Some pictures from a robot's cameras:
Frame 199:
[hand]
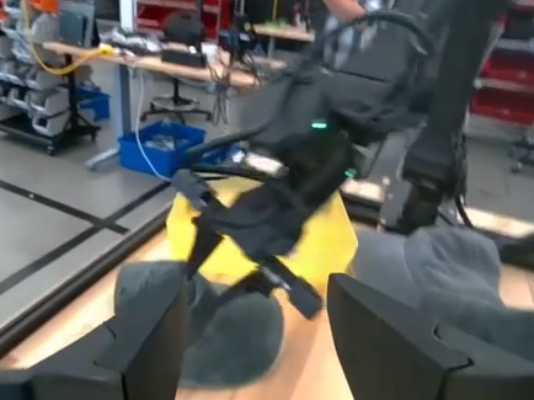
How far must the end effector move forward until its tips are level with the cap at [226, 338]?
Roughly 25.1 centimeters

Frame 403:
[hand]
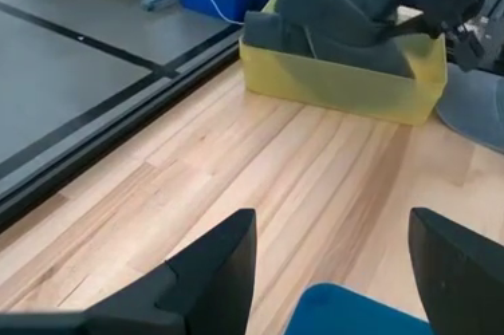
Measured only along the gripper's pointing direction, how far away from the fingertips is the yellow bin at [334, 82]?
Roughly 43.8 centimeters

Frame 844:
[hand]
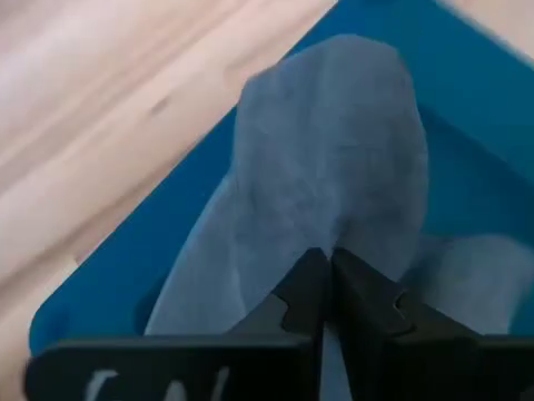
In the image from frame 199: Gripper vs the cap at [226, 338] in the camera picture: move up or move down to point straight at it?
Down

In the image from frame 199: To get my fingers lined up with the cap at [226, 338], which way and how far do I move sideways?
0.8 centimeters left

